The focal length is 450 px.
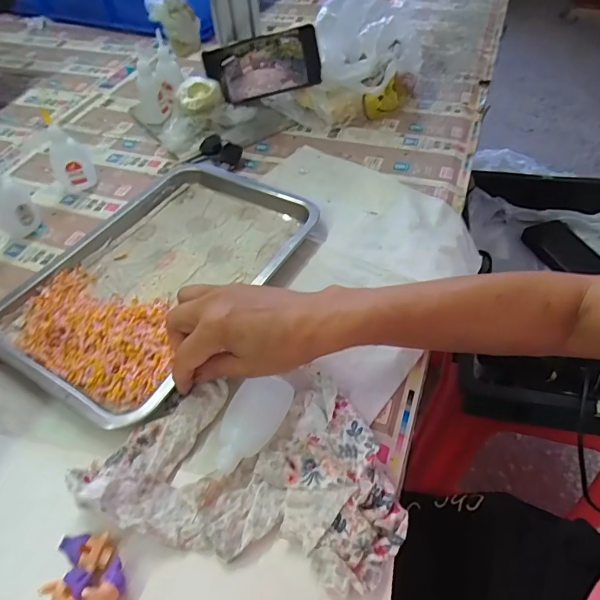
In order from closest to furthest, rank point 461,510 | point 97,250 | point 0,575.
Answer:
1. point 0,575
2. point 461,510
3. point 97,250

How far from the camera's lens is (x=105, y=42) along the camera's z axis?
34.78 inches

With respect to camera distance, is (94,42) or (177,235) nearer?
(177,235)

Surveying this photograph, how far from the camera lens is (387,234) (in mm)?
487

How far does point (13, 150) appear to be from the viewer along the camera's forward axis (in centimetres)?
65.2

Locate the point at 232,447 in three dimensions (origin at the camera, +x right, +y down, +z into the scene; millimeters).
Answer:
(-48, 105, 324)

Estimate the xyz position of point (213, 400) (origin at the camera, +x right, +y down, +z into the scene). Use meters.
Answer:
(-0.070, 0.081, 0.367)

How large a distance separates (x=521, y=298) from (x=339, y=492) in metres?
0.196

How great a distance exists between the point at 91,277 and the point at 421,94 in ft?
1.743

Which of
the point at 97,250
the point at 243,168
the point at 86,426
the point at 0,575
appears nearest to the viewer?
the point at 0,575

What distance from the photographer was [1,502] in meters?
0.337

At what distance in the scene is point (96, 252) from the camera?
0.491 metres

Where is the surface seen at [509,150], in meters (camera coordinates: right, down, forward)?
(0.775, -0.556, 1.684)

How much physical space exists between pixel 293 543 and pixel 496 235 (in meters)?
0.678

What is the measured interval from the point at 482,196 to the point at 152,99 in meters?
0.550

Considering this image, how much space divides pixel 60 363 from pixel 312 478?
0.243 m

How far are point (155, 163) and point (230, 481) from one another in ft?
1.468

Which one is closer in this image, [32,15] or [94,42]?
[94,42]

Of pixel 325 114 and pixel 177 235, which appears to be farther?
pixel 325 114

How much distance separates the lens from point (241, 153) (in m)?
0.596

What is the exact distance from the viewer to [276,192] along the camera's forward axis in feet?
1.709

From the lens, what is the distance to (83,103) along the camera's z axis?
73.9 centimetres

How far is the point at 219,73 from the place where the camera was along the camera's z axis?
0.654m
